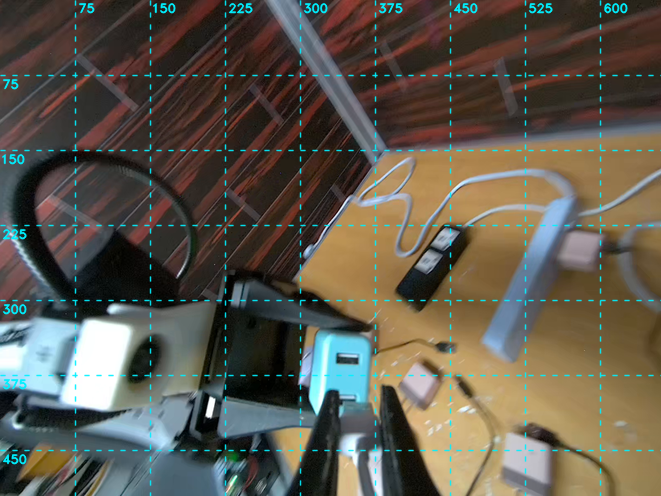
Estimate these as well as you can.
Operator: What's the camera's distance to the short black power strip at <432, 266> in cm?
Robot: 46.9 cm
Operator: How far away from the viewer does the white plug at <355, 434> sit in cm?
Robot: 7.5 cm
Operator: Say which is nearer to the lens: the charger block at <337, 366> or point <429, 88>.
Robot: the charger block at <337, 366>
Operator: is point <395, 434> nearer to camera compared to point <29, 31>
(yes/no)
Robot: yes
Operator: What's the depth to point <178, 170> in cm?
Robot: 67.4 cm
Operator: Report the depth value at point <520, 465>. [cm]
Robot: 26.4 cm
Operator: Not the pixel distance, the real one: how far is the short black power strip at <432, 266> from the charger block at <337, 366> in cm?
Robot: 36.3 cm
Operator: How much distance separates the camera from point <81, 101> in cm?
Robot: 57.0 cm
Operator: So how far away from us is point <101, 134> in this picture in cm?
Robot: 59.4 cm
